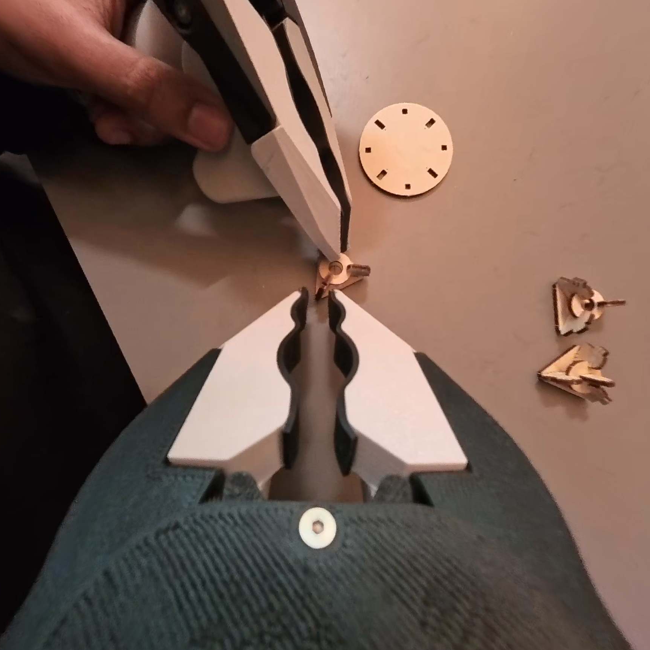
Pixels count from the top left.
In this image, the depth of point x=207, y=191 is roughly 0.140 metres.
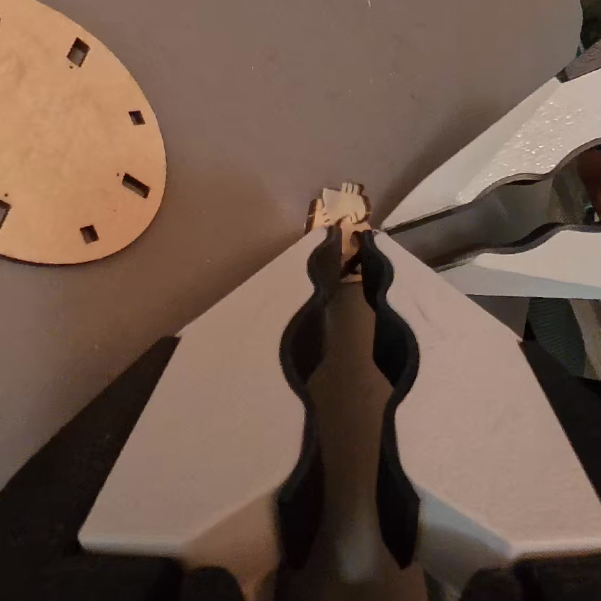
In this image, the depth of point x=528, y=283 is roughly 0.154 metres.
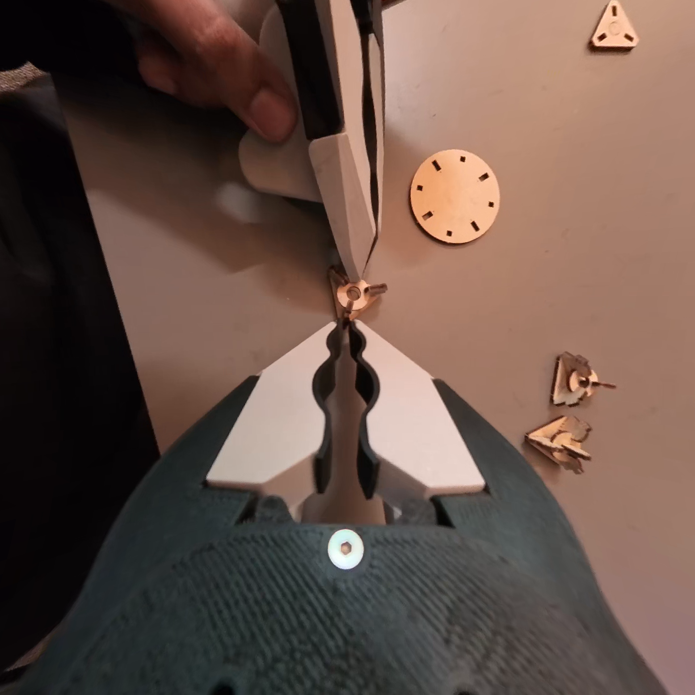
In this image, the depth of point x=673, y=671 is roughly 0.190 metres.
